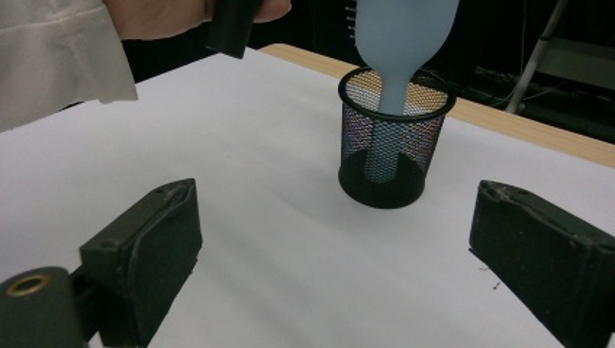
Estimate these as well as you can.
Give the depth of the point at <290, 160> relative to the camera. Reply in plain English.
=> About 13.2 in from the camera.
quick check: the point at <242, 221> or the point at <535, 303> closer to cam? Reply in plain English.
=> The closer one is the point at <535, 303>.
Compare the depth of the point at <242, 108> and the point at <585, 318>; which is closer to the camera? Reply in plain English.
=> the point at <585, 318>
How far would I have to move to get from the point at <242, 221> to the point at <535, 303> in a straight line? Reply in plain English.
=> About 9.1 in, straight-line.
